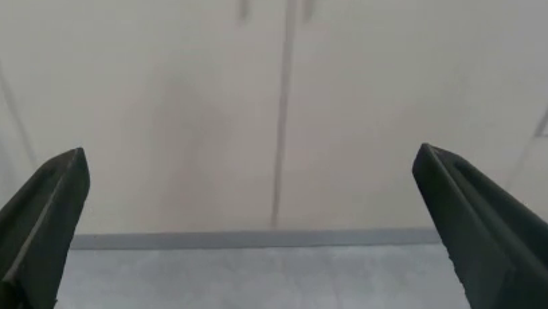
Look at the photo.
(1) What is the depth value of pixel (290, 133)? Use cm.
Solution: 66.3 cm
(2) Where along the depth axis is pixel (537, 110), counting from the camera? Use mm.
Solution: 691 mm
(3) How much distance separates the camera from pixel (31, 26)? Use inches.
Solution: 20.8 in
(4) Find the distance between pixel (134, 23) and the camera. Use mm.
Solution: 537 mm
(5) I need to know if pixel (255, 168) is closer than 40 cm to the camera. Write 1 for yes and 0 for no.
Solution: 0
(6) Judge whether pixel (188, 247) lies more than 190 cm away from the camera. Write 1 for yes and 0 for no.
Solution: 0
